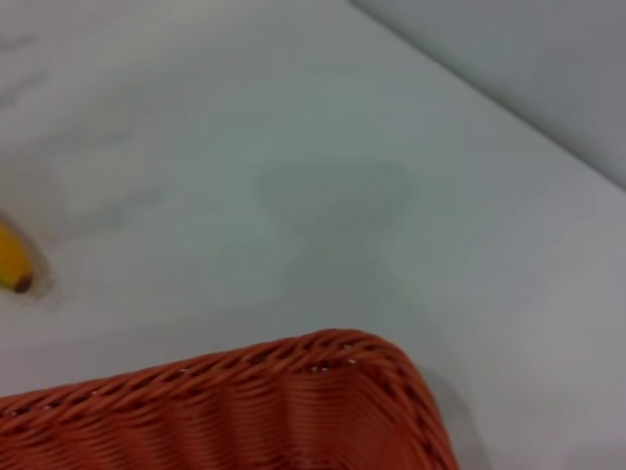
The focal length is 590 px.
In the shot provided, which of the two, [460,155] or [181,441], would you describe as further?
[460,155]

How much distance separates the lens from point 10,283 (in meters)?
0.392

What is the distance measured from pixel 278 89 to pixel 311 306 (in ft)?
0.611

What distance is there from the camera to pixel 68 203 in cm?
42.9

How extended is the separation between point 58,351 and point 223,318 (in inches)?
4.16

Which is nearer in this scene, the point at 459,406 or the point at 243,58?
the point at 459,406

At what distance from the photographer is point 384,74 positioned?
0.467 meters

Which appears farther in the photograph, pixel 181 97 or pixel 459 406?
pixel 181 97

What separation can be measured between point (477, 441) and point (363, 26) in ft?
1.102

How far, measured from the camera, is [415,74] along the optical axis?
1.526 feet

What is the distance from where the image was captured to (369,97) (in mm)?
456

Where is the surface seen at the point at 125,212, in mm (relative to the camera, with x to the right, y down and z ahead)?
(-137, -17, 420)

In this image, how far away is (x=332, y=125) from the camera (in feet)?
1.458

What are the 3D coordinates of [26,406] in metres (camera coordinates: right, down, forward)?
(-0.135, 0.078, 0.275)

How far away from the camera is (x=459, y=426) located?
332 millimetres

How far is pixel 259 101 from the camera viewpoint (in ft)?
1.505

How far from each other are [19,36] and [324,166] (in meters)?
0.303

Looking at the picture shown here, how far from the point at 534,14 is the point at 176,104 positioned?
262 mm

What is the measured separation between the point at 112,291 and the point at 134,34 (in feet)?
0.764

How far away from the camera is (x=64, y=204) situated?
0.429 m

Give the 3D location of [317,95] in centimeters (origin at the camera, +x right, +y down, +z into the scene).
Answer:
(-0.2, -10.9, 46.0)
